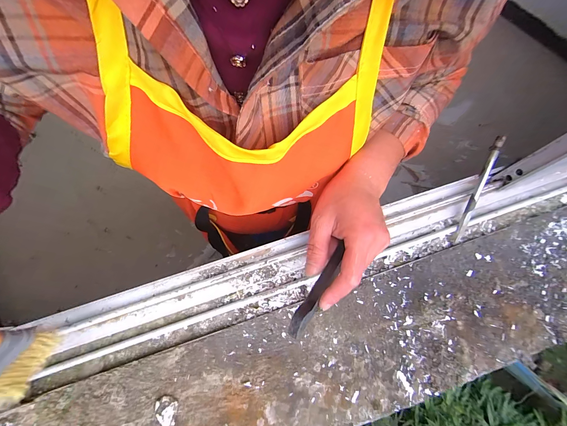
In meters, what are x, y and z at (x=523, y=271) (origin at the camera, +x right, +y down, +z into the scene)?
(0.274, 0.067, 0.293)

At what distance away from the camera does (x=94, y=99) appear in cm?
18.8

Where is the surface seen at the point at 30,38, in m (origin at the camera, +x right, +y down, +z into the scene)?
(-0.146, -0.101, 0.148)

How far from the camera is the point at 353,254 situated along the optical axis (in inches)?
8.66

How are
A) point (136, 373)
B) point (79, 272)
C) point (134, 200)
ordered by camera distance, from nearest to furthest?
point (136, 373)
point (79, 272)
point (134, 200)

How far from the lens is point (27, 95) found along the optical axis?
0.176 meters

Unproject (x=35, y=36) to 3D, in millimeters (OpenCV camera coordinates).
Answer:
(-144, -103, 150)

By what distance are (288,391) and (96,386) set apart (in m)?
0.195

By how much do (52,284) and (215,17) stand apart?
1.471 m

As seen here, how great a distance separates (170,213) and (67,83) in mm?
1262

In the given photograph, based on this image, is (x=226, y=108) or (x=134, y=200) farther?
(x=134, y=200)

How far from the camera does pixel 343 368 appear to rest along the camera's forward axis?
26.2 cm

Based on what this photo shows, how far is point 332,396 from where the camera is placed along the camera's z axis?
255 mm

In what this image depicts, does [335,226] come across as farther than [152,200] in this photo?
No

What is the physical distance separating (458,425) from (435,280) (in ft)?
6.832

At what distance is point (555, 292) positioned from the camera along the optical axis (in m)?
0.283

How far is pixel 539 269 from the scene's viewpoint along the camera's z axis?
292 mm

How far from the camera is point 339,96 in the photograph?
0.630ft

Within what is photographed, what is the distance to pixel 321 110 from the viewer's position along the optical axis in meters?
0.188

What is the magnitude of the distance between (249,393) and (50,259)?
1.395 m

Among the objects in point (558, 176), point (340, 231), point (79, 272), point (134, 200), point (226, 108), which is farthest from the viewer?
point (134, 200)

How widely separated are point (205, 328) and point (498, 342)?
313 millimetres

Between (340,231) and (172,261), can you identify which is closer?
(340,231)
